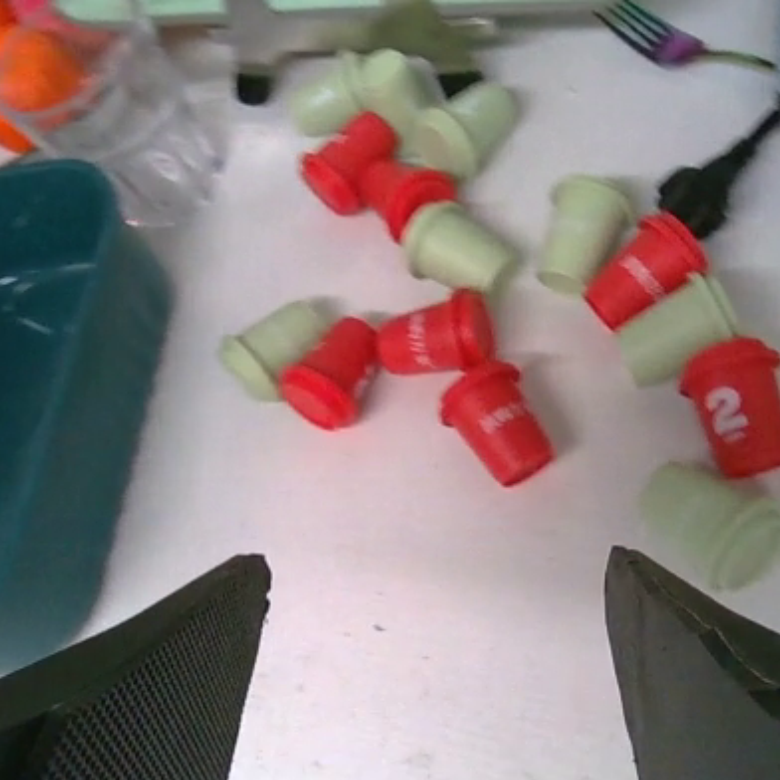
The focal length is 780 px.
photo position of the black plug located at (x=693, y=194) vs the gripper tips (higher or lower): higher
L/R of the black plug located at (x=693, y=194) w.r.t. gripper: right
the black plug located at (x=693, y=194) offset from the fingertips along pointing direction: 0.206 metres
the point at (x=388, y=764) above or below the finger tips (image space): below
